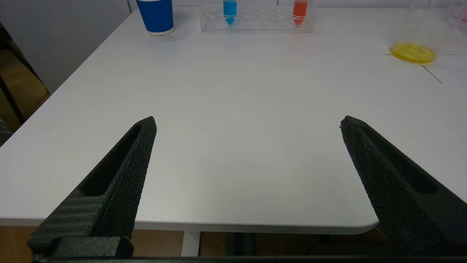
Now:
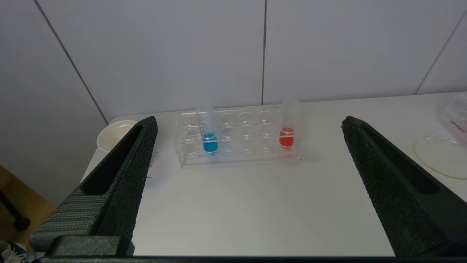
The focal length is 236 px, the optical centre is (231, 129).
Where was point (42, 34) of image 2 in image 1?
out of view
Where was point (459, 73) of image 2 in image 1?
out of view
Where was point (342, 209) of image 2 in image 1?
[351, 57]
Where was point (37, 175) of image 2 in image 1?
[58, 75]
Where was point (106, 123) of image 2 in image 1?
[130, 12]
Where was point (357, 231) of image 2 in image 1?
[364, 68]
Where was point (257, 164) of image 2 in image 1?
[273, 33]
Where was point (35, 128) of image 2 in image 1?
[62, 11]
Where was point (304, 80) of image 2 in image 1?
out of view
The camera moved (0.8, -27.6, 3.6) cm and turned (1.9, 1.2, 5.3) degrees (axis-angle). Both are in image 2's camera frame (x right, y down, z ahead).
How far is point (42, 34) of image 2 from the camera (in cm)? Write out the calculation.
Match in image 1: out of view, so can't triangulate
Depth by eye ≈ 46.9 cm
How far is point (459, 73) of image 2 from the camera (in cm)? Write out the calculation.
Match in image 1: out of view, so can't triangulate
Depth by eye ≈ 56.5 cm
